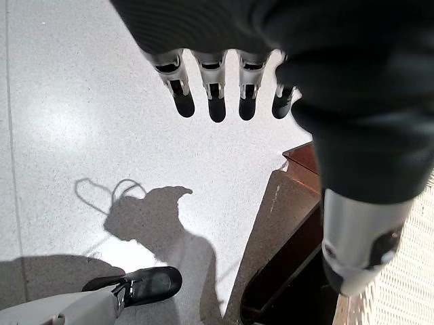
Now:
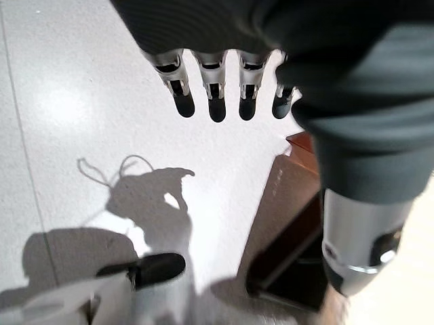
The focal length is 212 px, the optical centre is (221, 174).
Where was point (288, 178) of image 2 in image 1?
[285, 194]
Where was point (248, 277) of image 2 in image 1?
[242, 302]
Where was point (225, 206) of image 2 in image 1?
[219, 221]
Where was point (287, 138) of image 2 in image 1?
[284, 153]
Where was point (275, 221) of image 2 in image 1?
[272, 240]
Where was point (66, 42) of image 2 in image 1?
[67, 52]
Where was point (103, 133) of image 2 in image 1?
[96, 139]
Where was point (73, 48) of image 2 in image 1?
[74, 58]
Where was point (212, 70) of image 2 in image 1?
on the gripper
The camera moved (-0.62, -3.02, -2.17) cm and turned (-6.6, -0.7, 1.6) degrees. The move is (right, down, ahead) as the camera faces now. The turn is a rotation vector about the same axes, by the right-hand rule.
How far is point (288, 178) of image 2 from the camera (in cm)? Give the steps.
In image 1: (285, 194)
Lens distortion: small
With the camera's turn undone = (285, 194) rotated by (6.6, 0.7, -1.6) degrees = (288, 168)
Parallax in y = 168 - 178 = -10 px
Pixels from centre = 168 - 174 = -6 px
Depth = (focal length × move down - pixels from centre × move ahead) / parallax = (212 × (-3.02) - (-6) × (-2.17)) / (-10) = (-640.24 - 13.02) / (-10) = -653.26 / (-10) = 65.3 cm
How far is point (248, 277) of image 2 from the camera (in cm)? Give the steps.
In image 1: (242, 302)
Lens distortion: small
With the camera's turn undone = (242, 302) rotated by (6.6, 0.7, -1.6) degrees = (246, 270)
Parallax in y = 270 - 277 = -7 px, too small to triangulate
Depth ≈ 57.3 cm
